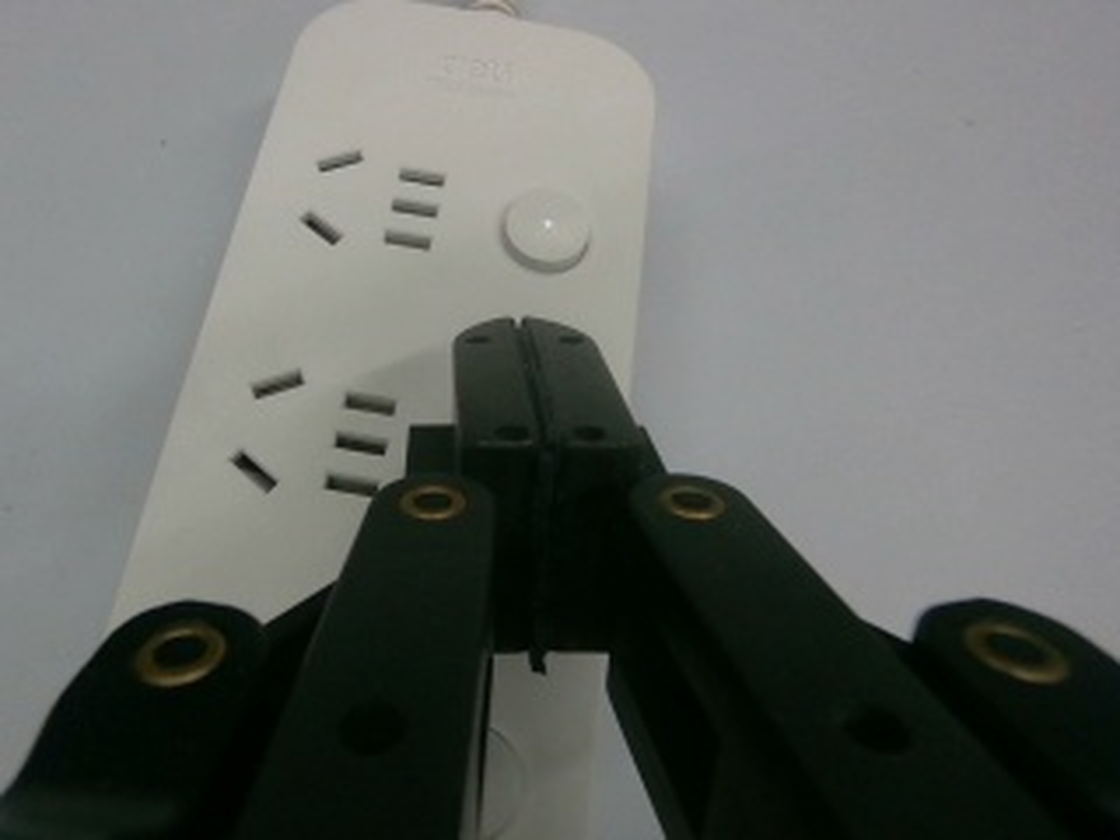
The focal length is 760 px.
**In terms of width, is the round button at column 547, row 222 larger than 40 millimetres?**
no

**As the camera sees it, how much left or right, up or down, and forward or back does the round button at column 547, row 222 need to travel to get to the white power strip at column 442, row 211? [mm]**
18 millimetres left; 2 millimetres up; 1 millimetre forward

